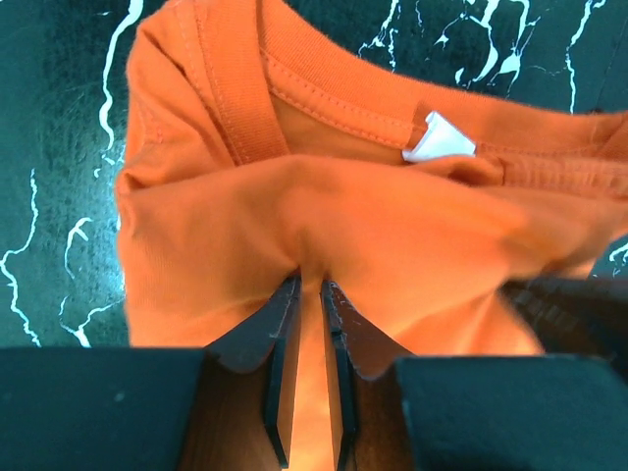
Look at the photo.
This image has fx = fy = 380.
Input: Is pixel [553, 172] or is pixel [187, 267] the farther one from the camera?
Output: pixel [553, 172]
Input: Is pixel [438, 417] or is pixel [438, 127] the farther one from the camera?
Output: pixel [438, 127]
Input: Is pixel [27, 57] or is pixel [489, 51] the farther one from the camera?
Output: pixel [489, 51]
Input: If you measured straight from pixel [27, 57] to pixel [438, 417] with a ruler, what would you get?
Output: about 17.1 centimetres
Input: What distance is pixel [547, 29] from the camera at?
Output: about 16.1 centimetres
